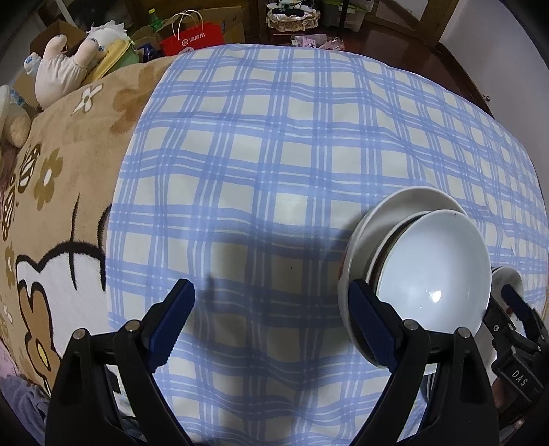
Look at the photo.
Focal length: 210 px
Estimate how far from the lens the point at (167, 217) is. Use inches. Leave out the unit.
6.7
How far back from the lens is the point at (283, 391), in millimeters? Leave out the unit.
139
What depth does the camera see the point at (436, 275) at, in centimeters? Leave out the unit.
12.3
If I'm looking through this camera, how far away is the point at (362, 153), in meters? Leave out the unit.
0.185
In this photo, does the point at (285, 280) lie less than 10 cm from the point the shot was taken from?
no
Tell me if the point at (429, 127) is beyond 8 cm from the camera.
yes
